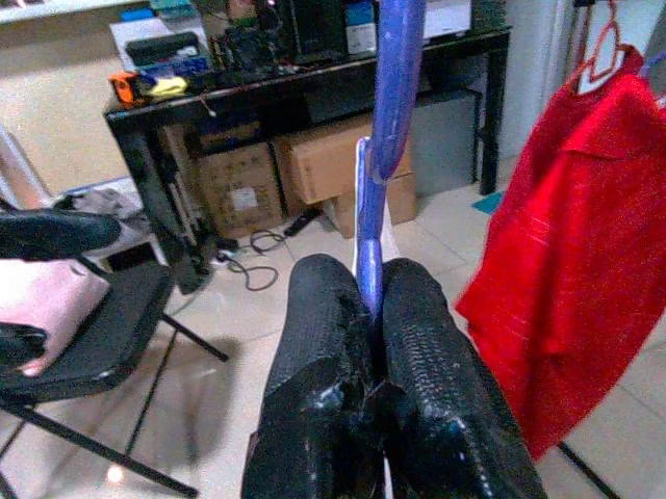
- Tell me how much more distant the spot at x=165, y=75 is than the spot at x=563, y=304. Give it in cm.
= 109.5
- Distance of the spot at x=248, y=285 from the lens in cm?
= 147.7
- Is the spot at x=139, y=89 more remote from the camera than the spot at x=540, y=348? Write 1 for yes and 0 for no.
= 1
- Between the spot at x=567, y=226 and the spot at x=231, y=419, how much farther out is the latter in cm?
= 61.2
- Find the distance between the spot at x=563, y=304 and the spot at x=231, y=419. Give it in cm.
= 84.6
- What's the spatial distance between the spot at x=165, y=75 and the spot at x=567, y=226 in cm?
= 151.8
- In three-dimensional space, how far apart are the spot at x=540, y=348 and the spot at x=248, y=285 in cm?
= 114.0
